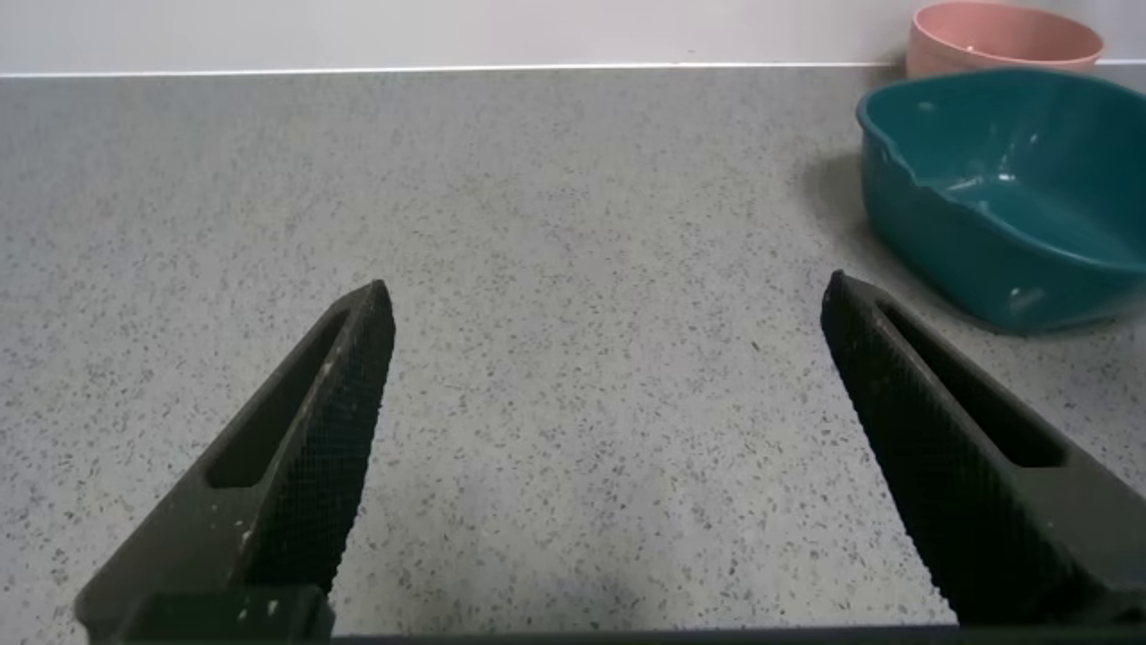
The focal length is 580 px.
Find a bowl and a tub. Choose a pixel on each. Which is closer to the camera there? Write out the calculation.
Bowl: pixel (1003, 36), depth ≈ 53.9 cm
Tub: pixel (1012, 189), depth ≈ 43.6 cm
Compare the depths: 43.6 < 53.9
Answer: tub
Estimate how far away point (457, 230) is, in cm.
40.5
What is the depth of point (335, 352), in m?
0.097
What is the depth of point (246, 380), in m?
0.310
